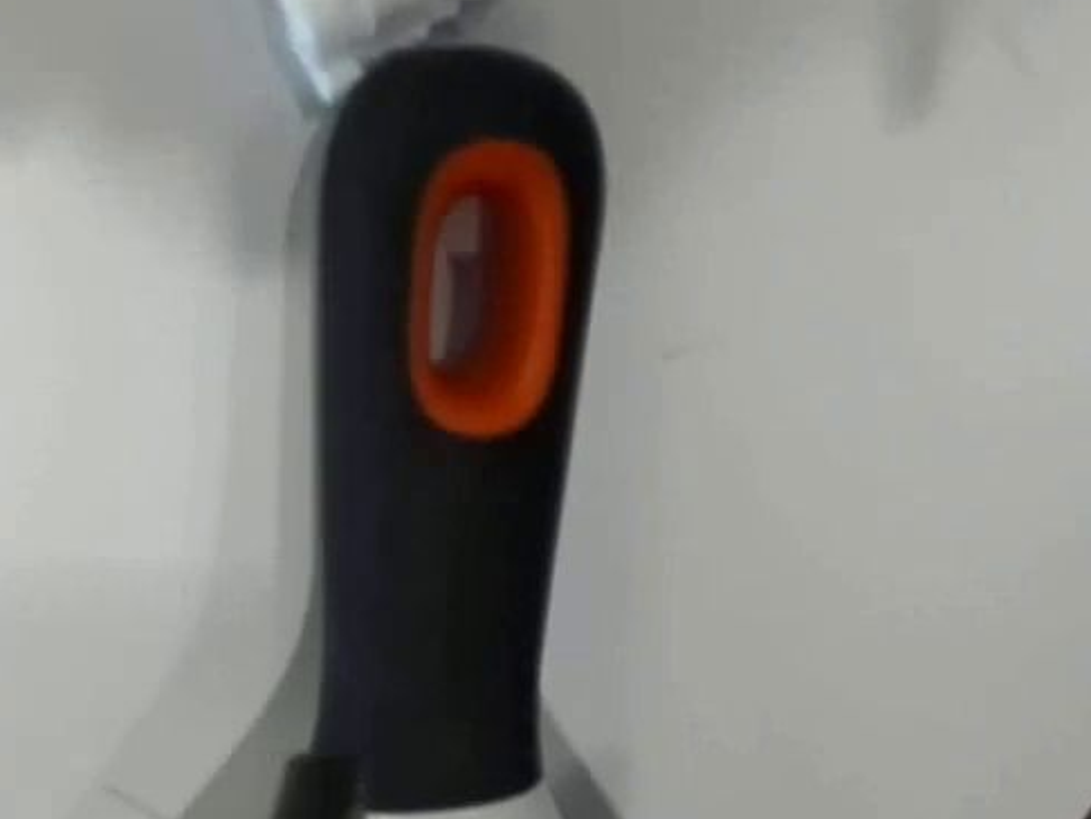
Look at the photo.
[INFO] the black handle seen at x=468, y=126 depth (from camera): 19 centimeters
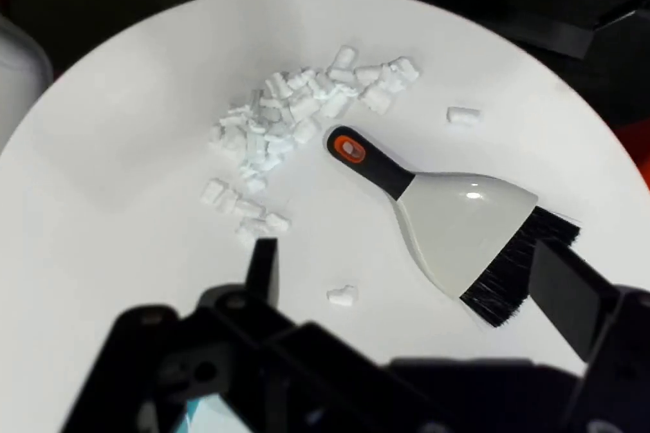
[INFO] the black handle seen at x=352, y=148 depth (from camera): 52 centimeters
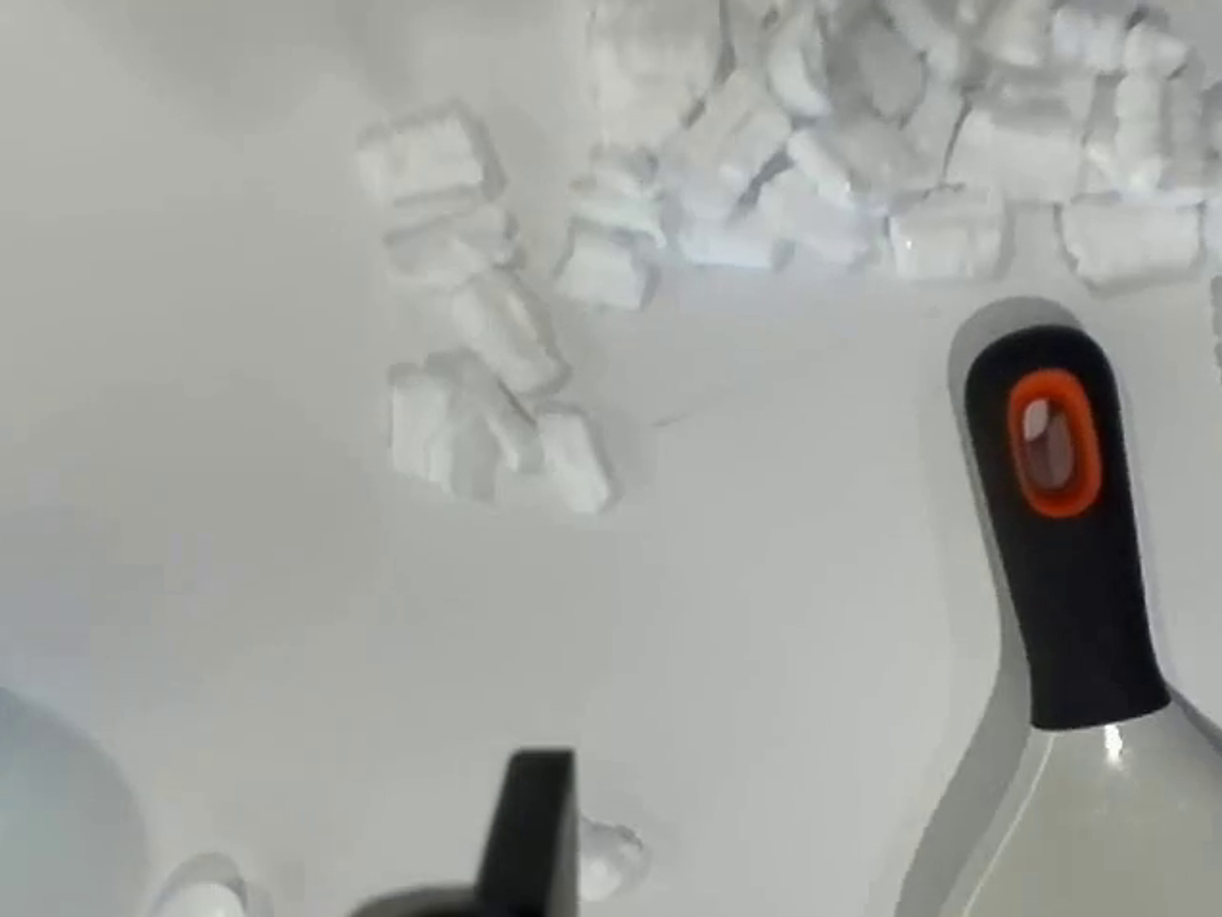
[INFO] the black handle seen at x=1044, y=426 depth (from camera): 35 centimeters
